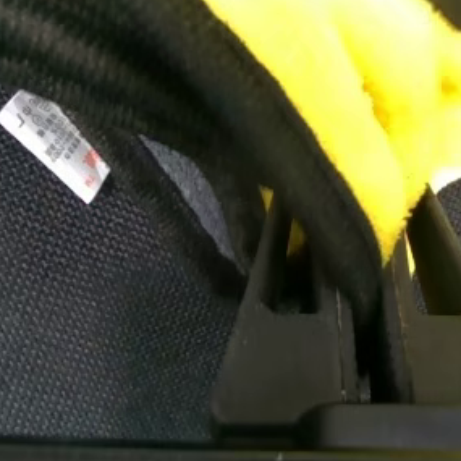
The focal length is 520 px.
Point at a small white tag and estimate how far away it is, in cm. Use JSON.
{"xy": [33, 117], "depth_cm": 10.4}
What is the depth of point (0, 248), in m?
0.108
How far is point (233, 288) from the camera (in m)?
0.125
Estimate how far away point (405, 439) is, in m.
0.061
